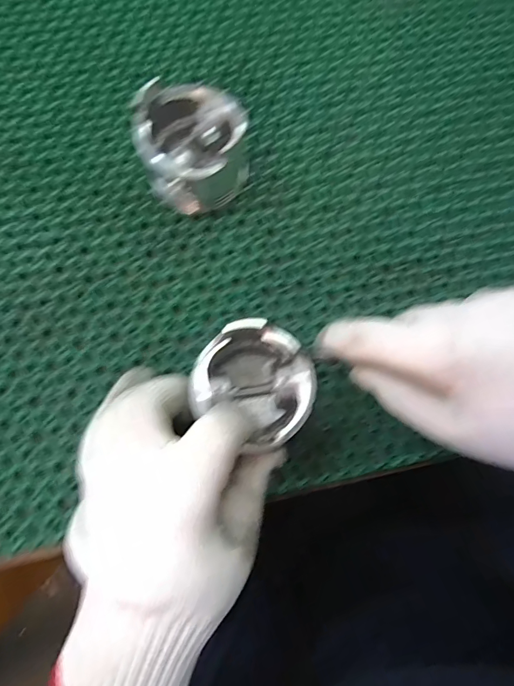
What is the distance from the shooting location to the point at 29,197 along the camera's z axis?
0.272 m

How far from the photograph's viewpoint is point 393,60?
306 mm

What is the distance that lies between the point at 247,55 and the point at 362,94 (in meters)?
0.093

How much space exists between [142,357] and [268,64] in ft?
0.791

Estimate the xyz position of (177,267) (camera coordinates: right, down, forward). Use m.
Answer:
(-0.053, -0.050, 0.265)

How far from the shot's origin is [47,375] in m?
0.248

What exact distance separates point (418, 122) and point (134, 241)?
0.734 feet

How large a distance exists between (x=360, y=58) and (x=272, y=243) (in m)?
0.170

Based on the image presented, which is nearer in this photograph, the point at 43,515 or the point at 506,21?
the point at 43,515

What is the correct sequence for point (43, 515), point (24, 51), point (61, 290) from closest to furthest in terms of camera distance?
1. point (43, 515)
2. point (61, 290)
3. point (24, 51)

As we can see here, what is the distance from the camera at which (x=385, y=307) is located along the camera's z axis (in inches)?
10.30

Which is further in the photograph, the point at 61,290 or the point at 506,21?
the point at 506,21

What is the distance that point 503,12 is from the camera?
0.316 meters

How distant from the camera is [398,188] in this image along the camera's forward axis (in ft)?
0.916

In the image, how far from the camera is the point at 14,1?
306 millimetres

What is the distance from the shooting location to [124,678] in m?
0.165

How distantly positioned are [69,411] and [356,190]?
0.241m

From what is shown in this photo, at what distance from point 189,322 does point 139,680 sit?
0.590ft

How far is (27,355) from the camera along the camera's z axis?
25.0 cm

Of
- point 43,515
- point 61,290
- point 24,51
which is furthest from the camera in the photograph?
point 24,51

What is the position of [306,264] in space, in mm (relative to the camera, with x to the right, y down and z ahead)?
(33, -53, 267)

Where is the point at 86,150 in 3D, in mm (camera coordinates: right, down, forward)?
(-121, -137, 281)
